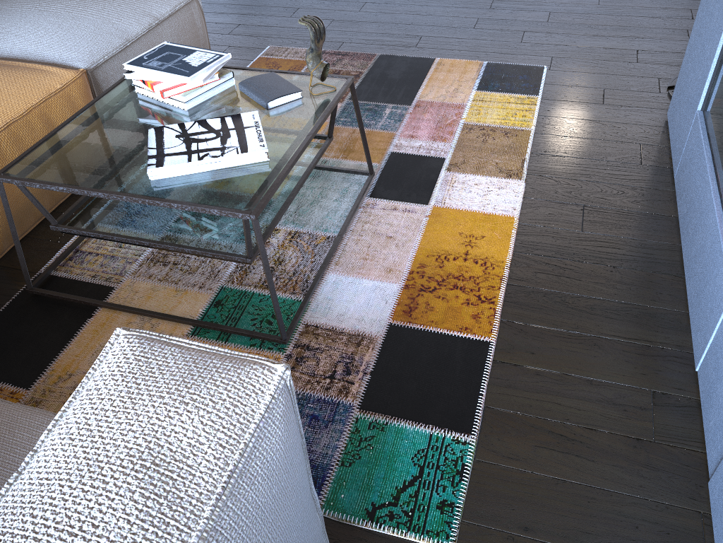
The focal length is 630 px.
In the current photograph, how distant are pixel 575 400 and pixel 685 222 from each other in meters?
0.76

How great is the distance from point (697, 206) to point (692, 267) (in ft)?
0.61

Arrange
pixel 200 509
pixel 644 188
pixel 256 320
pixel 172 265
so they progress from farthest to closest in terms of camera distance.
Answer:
pixel 644 188
pixel 172 265
pixel 256 320
pixel 200 509

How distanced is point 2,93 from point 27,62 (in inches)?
14.6

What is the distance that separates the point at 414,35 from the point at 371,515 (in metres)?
2.65

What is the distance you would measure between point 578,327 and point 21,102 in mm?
1887

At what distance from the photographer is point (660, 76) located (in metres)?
2.79

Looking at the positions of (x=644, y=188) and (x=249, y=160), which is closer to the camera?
(x=249, y=160)

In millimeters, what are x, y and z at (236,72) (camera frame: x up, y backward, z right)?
(667, -2059, -410)

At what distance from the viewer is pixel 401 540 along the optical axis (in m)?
1.28

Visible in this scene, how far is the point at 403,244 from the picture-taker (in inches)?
77.8

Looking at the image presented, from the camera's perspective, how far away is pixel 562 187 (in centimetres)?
219

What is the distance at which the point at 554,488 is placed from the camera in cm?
135

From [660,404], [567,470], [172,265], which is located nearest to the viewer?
[567,470]

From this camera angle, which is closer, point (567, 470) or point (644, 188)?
point (567, 470)

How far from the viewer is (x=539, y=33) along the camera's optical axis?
3.22m

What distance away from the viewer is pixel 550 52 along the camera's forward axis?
3.03 meters

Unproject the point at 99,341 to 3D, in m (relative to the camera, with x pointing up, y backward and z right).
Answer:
(-0.18, -1.73, -0.72)

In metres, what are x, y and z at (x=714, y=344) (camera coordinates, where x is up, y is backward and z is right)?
(-0.16, -1.45, 0.81)

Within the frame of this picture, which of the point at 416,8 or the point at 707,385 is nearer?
the point at 707,385

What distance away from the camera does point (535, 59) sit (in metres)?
2.98

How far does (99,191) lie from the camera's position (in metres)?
1.56

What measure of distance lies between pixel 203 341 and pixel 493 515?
0.87 m
